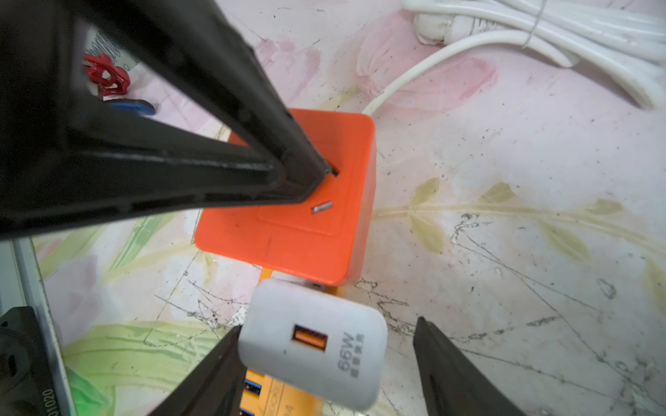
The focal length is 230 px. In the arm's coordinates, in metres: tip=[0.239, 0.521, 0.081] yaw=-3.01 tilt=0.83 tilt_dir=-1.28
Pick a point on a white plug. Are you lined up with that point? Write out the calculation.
White plug: pixel (313, 337)
Going straight down, the gripper lands at: (330, 337)
Error right in the image ≈ -0.004 m
Error up in the image ≈ 0.003 m
Image right, in the arm's axes = (cos(yaw), sin(yaw)) = (cos(-3.01), sin(-3.01)) = (-0.991, -0.131)
Image up, in the arm's axes = (-sin(yaw), cos(yaw)) = (0.131, -0.991)
Move = error right · image right + error up · image up = -0.004 · (-0.991, -0.131) + 0.003 · (0.131, -0.991) = (0.004, -0.002) m
Target = tip + move = (0.239, 0.521) + (0.004, -0.002) = (0.243, 0.519) m
Length of the move = √(0.004² + (-0.002)²) = 0.004 m
Lined up (within 0.02 m)? 0.004 < 0.02, so yes
